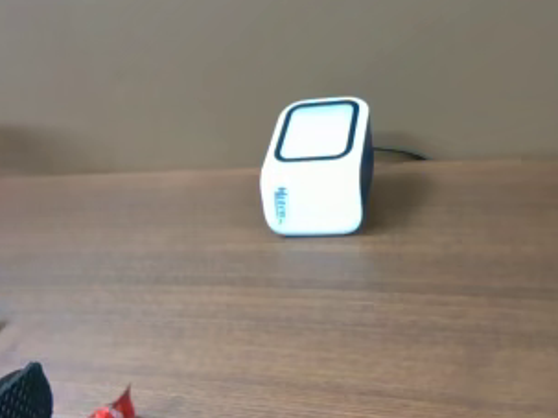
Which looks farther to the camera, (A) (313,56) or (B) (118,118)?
(B) (118,118)

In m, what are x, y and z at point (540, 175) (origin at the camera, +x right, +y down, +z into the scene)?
(0.251, -0.032, 0.550)

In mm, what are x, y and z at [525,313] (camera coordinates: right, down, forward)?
(164, 70, 385)

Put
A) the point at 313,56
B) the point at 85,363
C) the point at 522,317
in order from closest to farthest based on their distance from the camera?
1. the point at 522,317
2. the point at 85,363
3. the point at 313,56

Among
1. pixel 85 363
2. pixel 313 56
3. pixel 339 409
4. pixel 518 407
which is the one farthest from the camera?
pixel 313 56

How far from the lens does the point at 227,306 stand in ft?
1.524

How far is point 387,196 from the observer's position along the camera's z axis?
0.574m

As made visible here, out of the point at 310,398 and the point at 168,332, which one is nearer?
the point at 310,398

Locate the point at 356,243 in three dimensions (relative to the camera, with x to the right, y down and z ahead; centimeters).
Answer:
(6.7, 2.9, 50.9)

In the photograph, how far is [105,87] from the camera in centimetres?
72.6

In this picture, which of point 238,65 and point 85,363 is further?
point 238,65

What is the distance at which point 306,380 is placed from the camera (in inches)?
14.80

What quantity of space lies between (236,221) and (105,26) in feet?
0.930

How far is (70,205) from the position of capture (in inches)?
28.06

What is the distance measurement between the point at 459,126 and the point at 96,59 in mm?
422

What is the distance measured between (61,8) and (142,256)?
1.064 feet

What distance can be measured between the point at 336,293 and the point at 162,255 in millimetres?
186

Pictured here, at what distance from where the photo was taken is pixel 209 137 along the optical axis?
712 mm

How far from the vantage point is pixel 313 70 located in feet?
2.059

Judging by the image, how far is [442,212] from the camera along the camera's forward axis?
524mm

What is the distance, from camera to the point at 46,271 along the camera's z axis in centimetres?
57.9

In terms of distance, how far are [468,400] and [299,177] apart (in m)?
0.245

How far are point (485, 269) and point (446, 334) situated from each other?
0.079 metres
